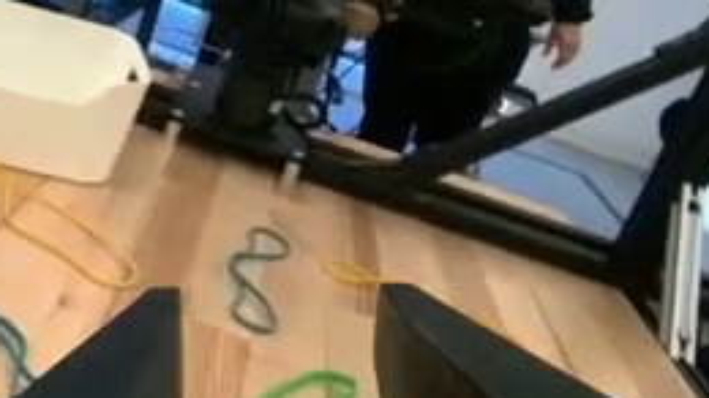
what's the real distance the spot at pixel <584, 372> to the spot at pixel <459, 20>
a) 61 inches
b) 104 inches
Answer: a
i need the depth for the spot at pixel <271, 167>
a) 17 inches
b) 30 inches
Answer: b
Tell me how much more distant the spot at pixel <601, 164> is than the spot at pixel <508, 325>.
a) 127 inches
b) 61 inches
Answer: a
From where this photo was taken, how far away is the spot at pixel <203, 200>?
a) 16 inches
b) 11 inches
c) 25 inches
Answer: c
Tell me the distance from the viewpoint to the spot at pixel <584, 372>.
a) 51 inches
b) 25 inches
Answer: b
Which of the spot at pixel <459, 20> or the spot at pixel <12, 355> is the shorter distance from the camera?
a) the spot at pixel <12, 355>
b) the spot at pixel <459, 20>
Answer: a
